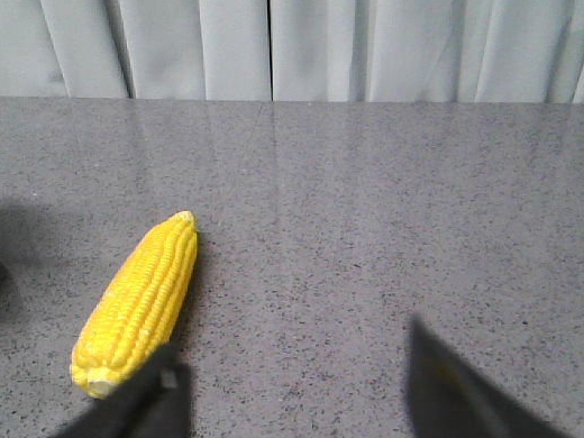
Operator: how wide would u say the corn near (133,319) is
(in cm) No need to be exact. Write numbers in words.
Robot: five centimetres
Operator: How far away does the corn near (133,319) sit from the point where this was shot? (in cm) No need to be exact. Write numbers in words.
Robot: thirty-three centimetres
